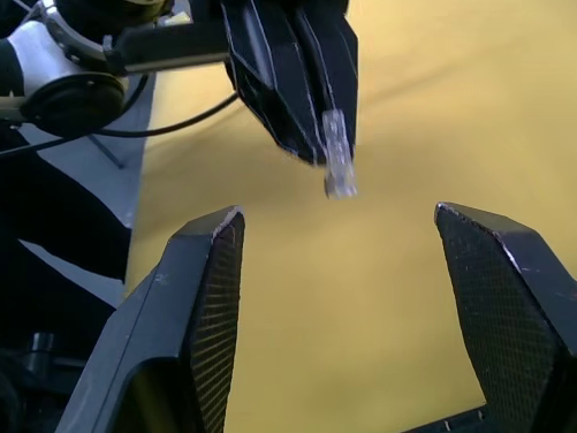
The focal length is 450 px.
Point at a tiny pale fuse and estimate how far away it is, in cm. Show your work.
Position in the image: (339, 154)
Edges: (337, 109), (341, 197)
Size in the image = sqrt((341 - 337)**2 + (197 - 109)**2) = 88 px
Real size ~ 2.2 cm
Depth = focal length * real size / size in the image = 450 * 2.2 / 88 = 11.3 cm
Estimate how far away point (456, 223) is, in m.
0.09
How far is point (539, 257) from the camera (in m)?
0.07
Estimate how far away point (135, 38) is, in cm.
15.3
